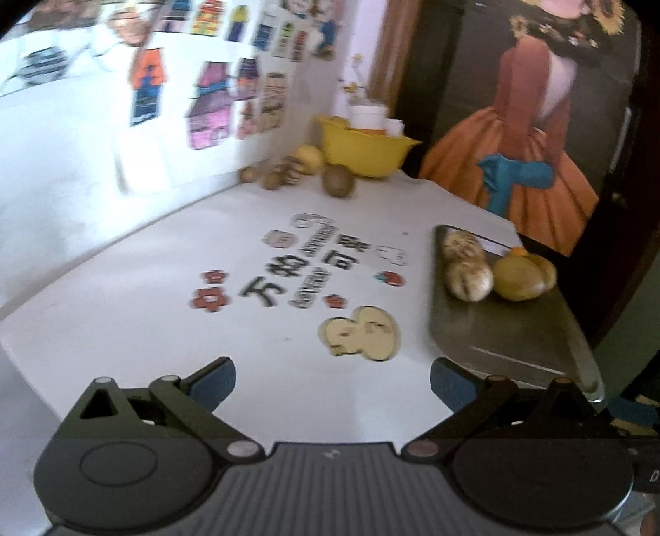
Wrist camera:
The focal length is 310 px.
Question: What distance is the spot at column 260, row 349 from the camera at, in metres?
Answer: Roughly 0.208 m.

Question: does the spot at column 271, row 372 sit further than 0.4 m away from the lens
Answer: No.

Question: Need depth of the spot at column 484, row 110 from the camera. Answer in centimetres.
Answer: Roughly 73.3 cm.

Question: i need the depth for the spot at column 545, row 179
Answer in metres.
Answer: Roughly 0.763 m.

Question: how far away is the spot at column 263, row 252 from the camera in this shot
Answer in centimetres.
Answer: Roughly 30.9 cm.

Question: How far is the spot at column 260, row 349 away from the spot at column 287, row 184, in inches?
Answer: Roughly 13.7 in.

